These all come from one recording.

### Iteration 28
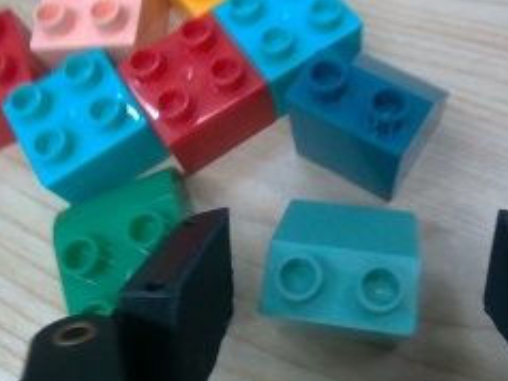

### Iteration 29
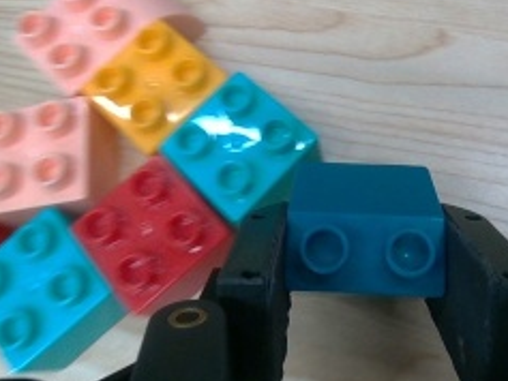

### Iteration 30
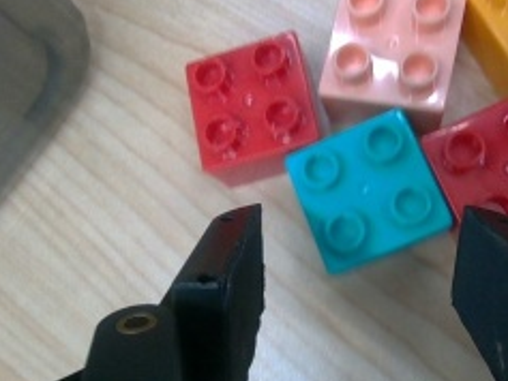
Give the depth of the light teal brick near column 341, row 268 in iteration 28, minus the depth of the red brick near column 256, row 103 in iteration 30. -0.02 m
